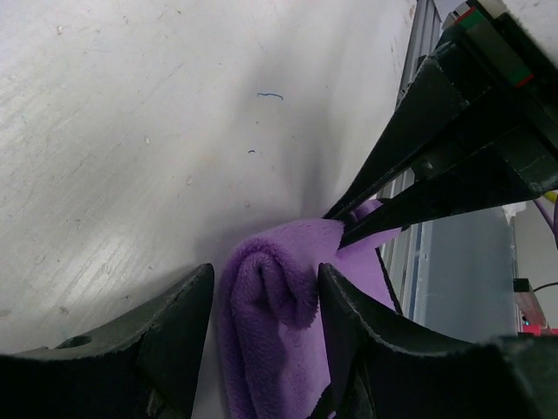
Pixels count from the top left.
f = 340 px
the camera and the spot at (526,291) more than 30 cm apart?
Yes.

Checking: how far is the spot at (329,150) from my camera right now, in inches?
Close to 9.9 in.

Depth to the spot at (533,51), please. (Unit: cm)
I'd estimate 10.3 cm.

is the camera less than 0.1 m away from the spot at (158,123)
No.

